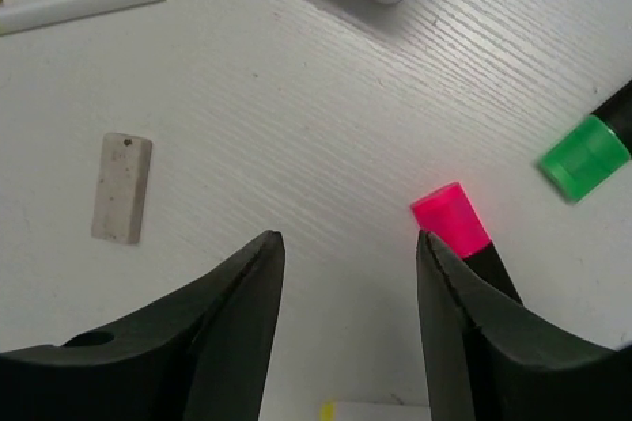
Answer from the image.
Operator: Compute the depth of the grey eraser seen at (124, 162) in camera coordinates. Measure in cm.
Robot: 26.4 cm.
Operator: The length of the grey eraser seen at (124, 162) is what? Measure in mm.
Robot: 54 mm.
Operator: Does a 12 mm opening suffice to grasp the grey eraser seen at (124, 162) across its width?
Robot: No.
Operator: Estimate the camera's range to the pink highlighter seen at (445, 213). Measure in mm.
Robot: 245 mm.
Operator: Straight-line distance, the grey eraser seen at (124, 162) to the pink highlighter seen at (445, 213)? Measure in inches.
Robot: 6.3 in.
